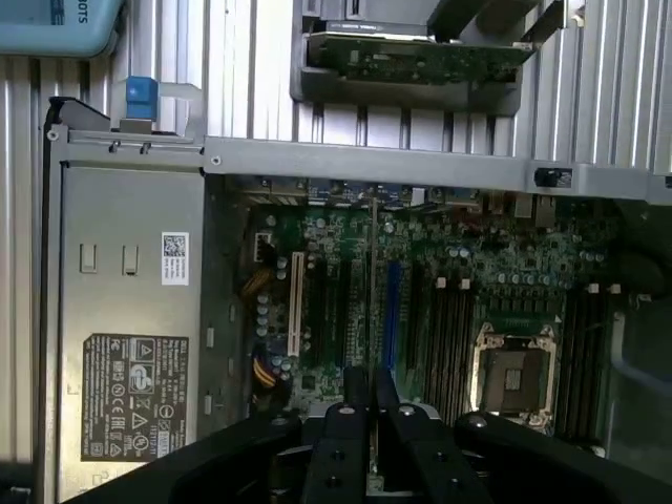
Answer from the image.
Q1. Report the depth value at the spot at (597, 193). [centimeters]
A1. roughly 20.9 cm

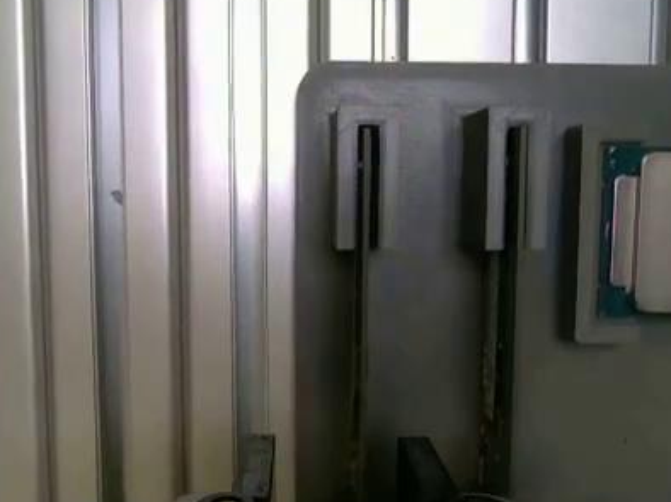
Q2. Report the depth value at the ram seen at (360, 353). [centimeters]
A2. roughly 18.6 cm

